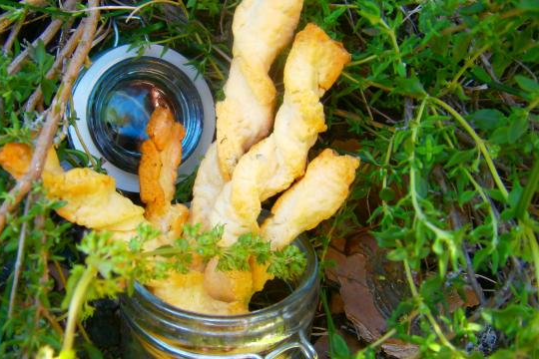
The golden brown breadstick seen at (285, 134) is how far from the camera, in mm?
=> 466 mm.
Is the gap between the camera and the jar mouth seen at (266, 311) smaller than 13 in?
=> No.
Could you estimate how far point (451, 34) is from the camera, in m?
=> 0.475 m.
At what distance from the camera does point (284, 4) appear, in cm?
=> 46.1 cm.
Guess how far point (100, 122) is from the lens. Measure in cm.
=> 57.5 cm.
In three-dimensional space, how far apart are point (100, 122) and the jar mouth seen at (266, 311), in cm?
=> 16.3 cm.
